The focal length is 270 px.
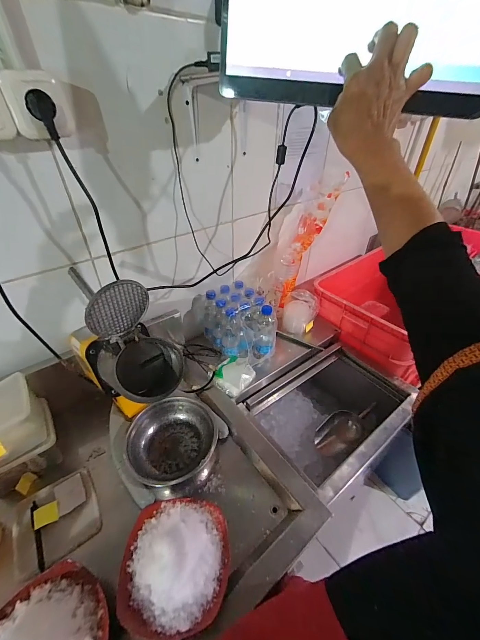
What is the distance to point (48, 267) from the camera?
0.56 meters

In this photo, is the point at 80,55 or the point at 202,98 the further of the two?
the point at 202,98

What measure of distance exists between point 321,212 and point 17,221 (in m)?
0.74

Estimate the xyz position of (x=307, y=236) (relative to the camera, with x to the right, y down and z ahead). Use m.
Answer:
(0.210, -0.260, 0.840)

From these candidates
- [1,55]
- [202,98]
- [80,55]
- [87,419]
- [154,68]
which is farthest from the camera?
[87,419]

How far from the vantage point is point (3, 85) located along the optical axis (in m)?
0.39

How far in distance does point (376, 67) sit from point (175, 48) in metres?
0.43

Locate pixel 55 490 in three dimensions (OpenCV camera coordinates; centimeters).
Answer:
(-38.3, 35.3, 56.2)

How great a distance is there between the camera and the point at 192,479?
1.974ft

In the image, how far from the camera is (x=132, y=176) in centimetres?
59.0

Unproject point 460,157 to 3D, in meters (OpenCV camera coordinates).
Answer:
(1.450, -1.065, 1.780)

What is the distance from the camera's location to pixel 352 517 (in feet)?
3.95

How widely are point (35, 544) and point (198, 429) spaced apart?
0.35 metres

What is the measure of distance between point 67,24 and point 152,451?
80.3 cm

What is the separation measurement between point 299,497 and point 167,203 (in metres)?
0.72

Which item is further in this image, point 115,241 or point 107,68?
point 115,241

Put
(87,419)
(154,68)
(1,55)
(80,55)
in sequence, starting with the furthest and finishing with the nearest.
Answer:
(87,419)
(154,68)
(80,55)
(1,55)

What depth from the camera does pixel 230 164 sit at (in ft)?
2.35

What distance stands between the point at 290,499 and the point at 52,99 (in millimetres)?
817

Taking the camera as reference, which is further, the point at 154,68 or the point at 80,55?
the point at 154,68

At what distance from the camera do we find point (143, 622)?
39.9 centimetres

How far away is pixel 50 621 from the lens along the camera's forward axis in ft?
1.22

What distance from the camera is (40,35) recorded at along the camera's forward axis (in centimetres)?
41.7
